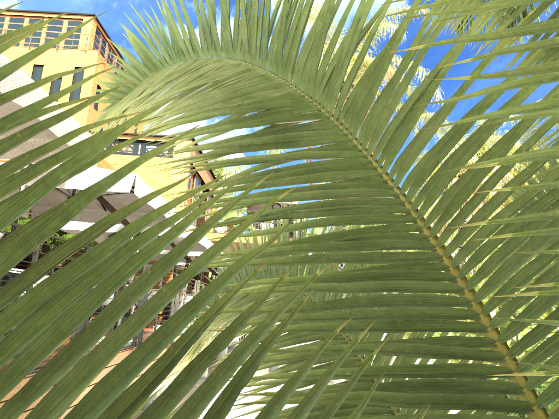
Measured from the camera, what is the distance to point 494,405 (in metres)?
0.53

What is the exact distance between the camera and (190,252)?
1177cm

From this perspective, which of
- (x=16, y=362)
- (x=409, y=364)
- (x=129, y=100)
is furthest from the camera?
(x=129, y=100)

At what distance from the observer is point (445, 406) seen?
0.51m

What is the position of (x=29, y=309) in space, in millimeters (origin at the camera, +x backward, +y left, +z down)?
(-387, 200, 87)

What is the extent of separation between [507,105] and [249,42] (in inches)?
26.8

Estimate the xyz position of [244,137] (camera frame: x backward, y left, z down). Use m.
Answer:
(-0.89, 0.06, -0.12)

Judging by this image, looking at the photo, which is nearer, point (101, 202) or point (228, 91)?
point (228, 91)

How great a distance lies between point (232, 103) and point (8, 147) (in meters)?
0.59

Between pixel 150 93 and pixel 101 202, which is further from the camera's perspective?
pixel 101 202

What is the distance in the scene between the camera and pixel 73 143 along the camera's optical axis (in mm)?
3684

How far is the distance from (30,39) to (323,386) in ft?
113

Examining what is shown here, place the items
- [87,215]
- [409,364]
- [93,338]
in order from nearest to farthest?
[93,338], [409,364], [87,215]

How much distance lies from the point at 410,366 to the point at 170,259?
1.01ft

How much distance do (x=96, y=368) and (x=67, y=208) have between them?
15 centimetres

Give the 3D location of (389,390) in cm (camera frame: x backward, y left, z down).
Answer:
(-52, -12, 21)

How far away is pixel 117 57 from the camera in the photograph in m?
1.90

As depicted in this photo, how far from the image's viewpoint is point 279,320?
22.7 inches

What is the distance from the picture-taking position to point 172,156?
19.8 metres

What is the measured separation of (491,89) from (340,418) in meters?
0.74

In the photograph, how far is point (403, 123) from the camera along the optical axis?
794mm

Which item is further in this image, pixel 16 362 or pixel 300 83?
pixel 300 83

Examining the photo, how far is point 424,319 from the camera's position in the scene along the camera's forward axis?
59 cm
